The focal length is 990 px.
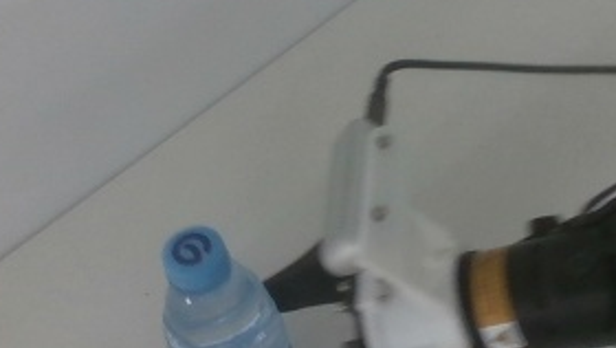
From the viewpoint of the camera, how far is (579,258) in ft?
1.43

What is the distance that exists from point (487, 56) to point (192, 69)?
0.23m

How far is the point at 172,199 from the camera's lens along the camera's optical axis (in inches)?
29.62

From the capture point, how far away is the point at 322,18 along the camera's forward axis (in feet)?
2.76

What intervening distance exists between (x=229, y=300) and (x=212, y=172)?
0.27m

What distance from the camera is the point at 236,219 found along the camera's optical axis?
730mm

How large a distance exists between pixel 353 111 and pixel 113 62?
186 millimetres

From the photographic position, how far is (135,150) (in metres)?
0.77

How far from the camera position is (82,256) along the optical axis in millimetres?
729

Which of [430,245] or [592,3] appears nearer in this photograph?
[430,245]

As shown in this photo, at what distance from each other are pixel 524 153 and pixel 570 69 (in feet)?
0.29

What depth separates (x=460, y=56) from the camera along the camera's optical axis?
79.0cm

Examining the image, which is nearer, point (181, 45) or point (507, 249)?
point (507, 249)

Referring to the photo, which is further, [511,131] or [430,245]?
[511,131]

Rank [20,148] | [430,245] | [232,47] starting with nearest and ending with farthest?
[430,245] → [20,148] → [232,47]

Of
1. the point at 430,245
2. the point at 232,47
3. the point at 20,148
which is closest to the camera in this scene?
the point at 430,245

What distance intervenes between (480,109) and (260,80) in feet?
0.60

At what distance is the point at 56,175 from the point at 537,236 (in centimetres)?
38.7

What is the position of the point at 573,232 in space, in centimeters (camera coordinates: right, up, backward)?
(12.1, -2.7, -45.2)

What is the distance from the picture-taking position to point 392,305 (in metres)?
0.45

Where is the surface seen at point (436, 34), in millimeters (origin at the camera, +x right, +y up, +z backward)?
(105, 114, -811)

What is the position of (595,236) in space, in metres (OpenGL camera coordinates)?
(0.128, -0.028, -0.440)

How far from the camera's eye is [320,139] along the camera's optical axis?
0.76m
